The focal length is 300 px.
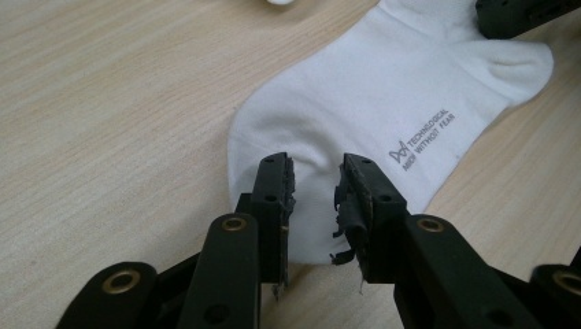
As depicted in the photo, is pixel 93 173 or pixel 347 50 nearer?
pixel 93 173

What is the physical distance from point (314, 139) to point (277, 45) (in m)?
0.060

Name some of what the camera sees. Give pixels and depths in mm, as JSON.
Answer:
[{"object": "matt white knit-cloth sock", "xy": [384, 103], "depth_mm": 135}]

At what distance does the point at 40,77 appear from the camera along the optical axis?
0.115m

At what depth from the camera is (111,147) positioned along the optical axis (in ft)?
0.360

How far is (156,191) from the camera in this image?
0.106 m

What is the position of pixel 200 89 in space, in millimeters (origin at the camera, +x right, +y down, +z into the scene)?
(-37, -31, 126)

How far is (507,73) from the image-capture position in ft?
0.521

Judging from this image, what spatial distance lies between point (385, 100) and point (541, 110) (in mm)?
92

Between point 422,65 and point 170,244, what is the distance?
5.61 inches

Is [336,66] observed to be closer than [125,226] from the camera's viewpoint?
No

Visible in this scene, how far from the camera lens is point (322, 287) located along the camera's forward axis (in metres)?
0.103

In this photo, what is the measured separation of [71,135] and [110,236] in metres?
0.042

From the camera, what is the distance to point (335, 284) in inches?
4.09

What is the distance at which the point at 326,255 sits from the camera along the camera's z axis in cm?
9.5

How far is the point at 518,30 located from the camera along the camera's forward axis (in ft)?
0.511

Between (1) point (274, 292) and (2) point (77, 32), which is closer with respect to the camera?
(1) point (274, 292)

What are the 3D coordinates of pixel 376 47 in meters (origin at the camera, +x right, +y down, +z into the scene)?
(0.044, -0.058, 0.148)
